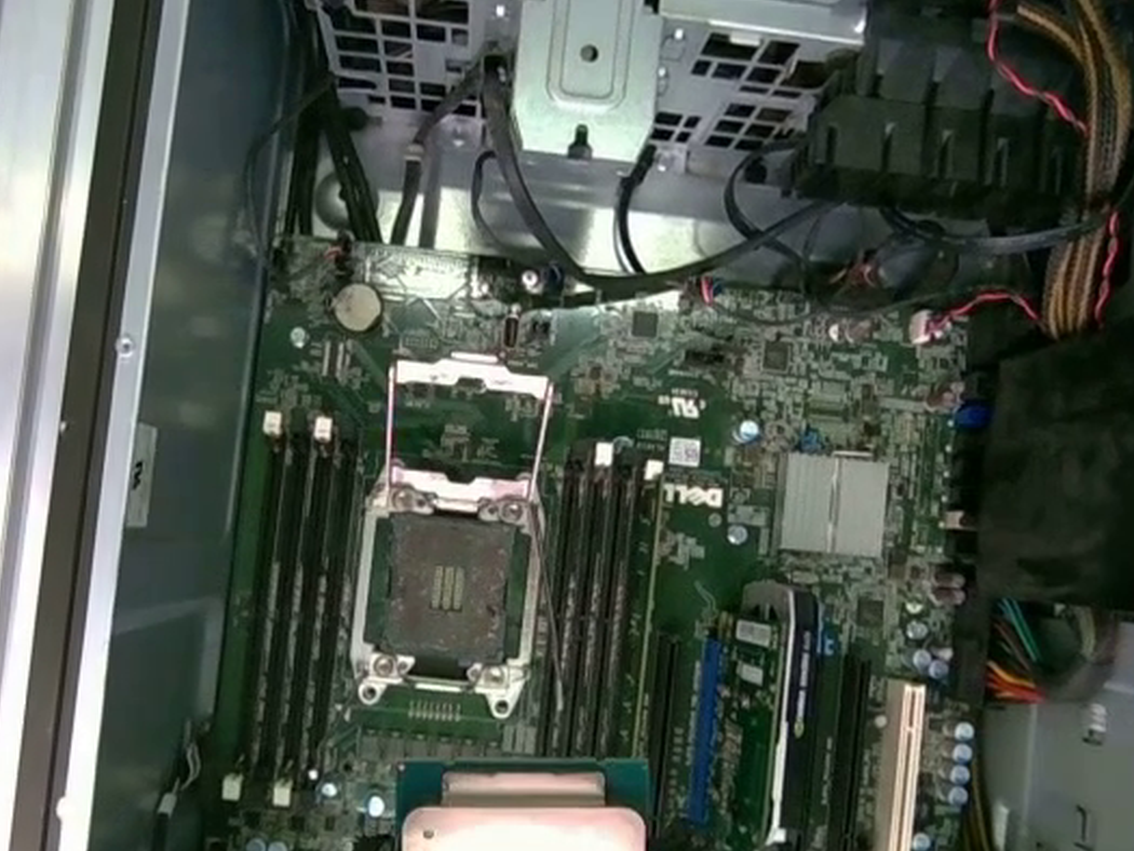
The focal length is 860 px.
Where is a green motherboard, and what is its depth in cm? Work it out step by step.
Position in the image: (640, 530)
Edge pixels: (231, 588), (950, 629)
Size in the image = √((950 − 231)² + (629 − 588)²) = 720 px
Actual size ≈ 30.9 cm
Depth = focal length × actual size / size in the image = 860 × 30.9 / 720 = 36.9 cm
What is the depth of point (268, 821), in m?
0.357
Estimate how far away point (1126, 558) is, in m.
0.273
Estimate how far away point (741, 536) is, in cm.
36.5
